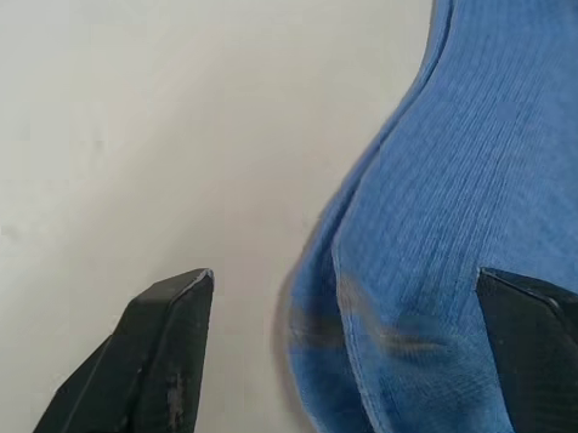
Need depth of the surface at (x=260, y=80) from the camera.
148mm
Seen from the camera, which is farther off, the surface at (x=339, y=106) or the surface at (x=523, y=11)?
The surface at (x=523, y=11)
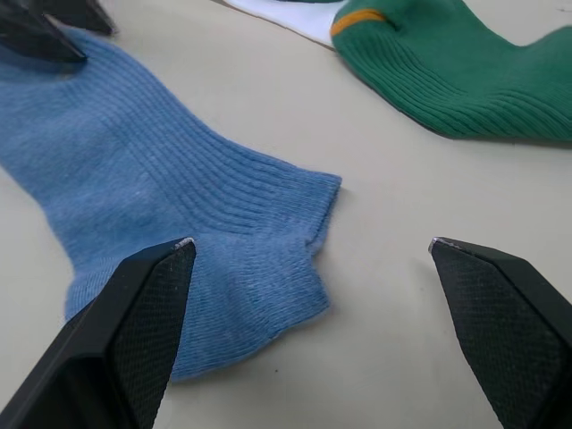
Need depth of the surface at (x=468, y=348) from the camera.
82mm
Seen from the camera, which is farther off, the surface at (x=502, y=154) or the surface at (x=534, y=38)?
The surface at (x=534, y=38)
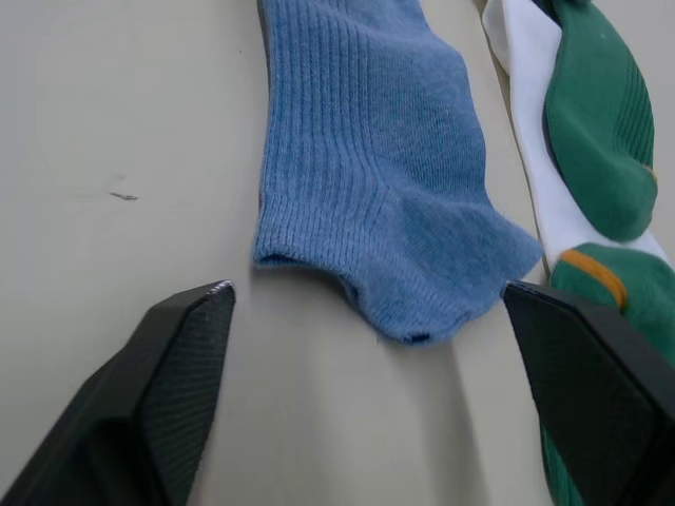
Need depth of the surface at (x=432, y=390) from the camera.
117mm
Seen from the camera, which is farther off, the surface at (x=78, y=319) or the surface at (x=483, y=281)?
The surface at (x=483, y=281)
